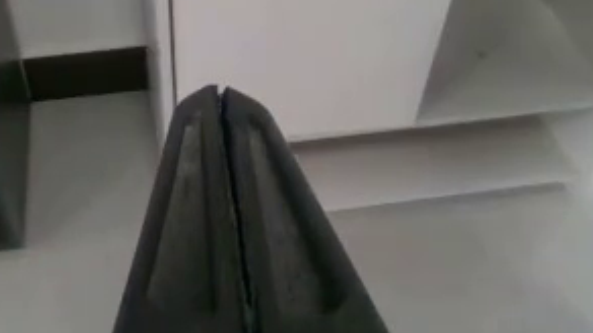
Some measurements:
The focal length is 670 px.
the surface at (382, 116) camera depth (inches): 27.2
depth of the surface at (106, 262) (inches): 28.2
the surface at (175, 41) depth value (inches): 22.0
